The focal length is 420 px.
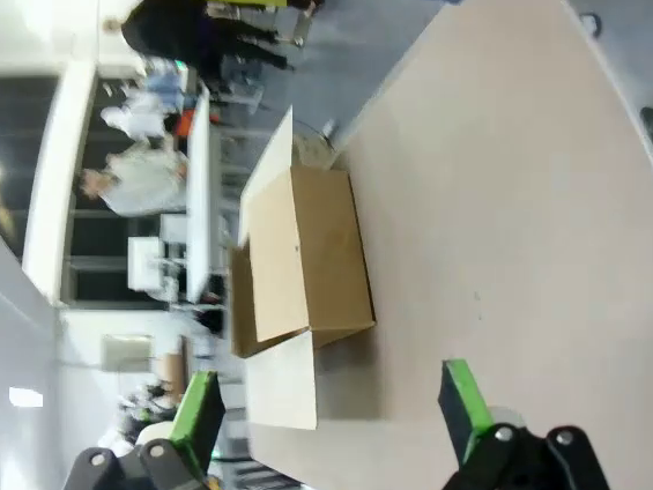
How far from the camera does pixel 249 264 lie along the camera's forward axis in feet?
2.71

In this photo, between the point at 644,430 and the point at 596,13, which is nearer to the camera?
the point at 644,430

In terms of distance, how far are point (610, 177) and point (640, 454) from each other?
0.22 metres

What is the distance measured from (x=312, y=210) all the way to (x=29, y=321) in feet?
14.18

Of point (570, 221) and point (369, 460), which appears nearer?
point (570, 221)

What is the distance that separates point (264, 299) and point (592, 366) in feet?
1.49

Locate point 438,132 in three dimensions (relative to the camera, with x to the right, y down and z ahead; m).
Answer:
(0.132, -0.133, 0.468)

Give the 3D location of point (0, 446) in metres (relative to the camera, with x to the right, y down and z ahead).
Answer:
(-2.719, 1.670, 2.428)

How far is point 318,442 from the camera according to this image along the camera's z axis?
728mm

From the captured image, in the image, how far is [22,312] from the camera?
3.35 meters

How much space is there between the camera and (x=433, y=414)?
45.5cm

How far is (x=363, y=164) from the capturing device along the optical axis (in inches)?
24.57

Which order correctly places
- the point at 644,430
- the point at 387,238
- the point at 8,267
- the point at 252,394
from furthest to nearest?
1. the point at 8,267
2. the point at 252,394
3. the point at 387,238
4. the point at 644,430

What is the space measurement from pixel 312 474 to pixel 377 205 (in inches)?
21.50

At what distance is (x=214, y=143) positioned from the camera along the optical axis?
2131mm

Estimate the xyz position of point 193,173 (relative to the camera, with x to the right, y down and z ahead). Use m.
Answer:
(-0.780, -0.422, 2.356)

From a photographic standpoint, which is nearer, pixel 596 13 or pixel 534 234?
pixel 534 234

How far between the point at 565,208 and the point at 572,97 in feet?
0.32

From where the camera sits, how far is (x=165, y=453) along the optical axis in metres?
0.09

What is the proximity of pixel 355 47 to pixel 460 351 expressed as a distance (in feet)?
7.41

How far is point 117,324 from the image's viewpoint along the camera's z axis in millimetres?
5079

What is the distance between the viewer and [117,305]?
5.09 m

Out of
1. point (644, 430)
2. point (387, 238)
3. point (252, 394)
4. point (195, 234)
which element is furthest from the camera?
point (195, 234)
